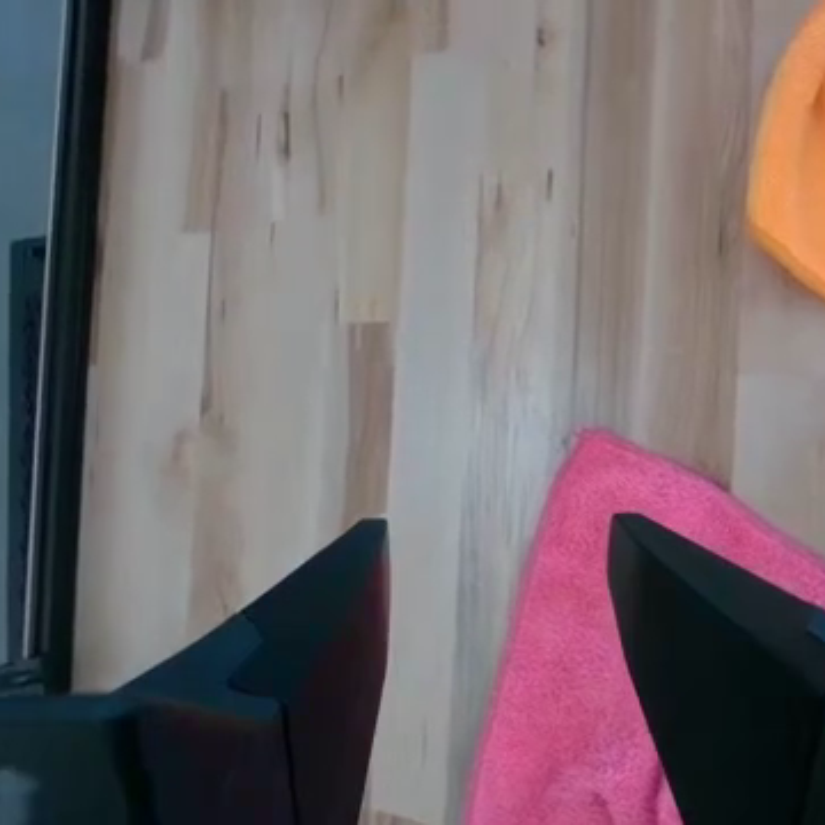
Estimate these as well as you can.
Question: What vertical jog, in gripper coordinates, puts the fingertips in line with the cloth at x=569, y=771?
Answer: It's 22.3 cm down.

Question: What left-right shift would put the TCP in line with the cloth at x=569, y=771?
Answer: Approximately 5.8 cm to the right.

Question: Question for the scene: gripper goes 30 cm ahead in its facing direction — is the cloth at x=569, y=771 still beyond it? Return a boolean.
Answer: false

